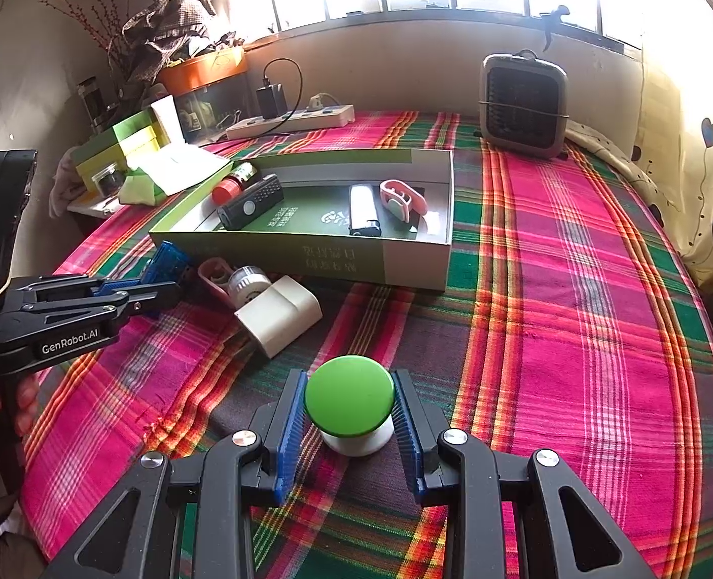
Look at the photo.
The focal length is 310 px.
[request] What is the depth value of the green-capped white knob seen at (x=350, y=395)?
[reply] 106 mm.
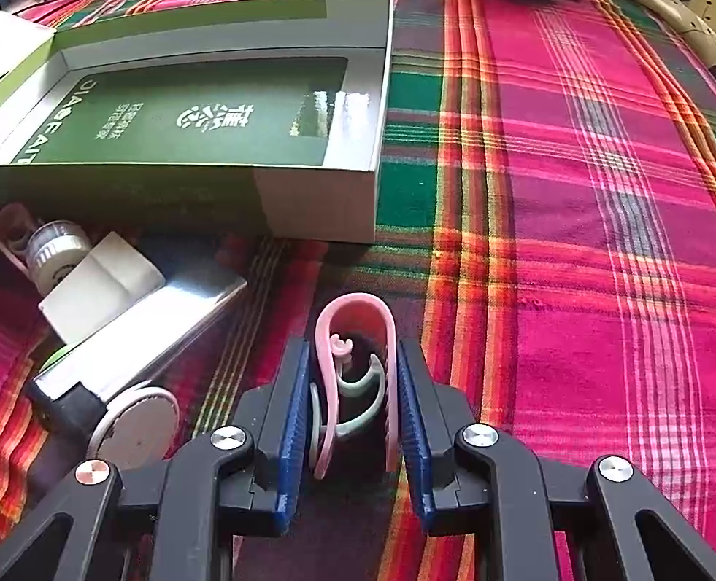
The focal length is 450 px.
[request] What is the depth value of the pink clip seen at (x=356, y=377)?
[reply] 125 mm.
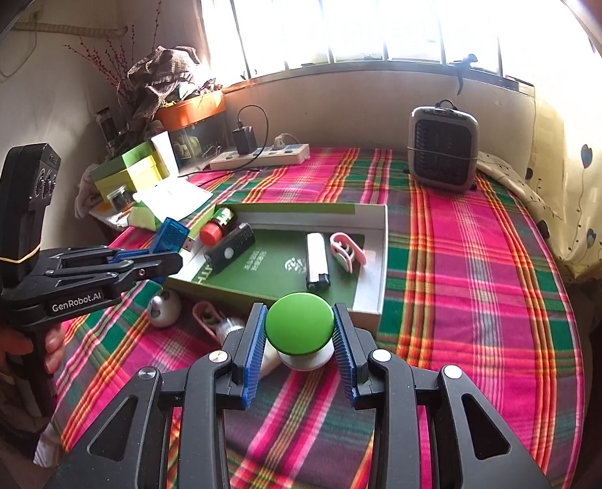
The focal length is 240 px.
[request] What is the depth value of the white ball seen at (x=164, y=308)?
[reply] 217 mm.
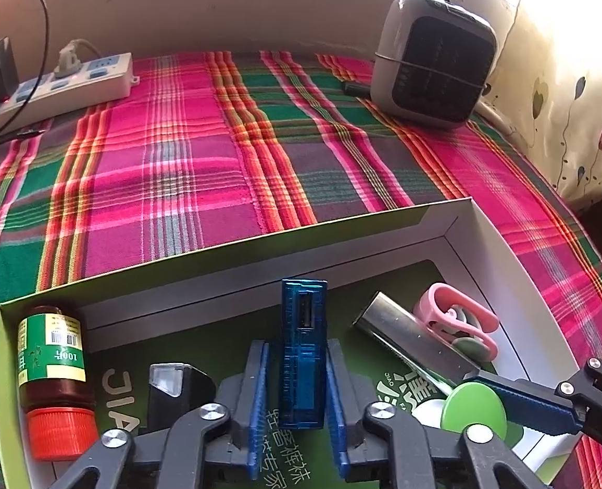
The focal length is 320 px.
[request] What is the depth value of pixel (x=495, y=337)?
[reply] 154 mm.
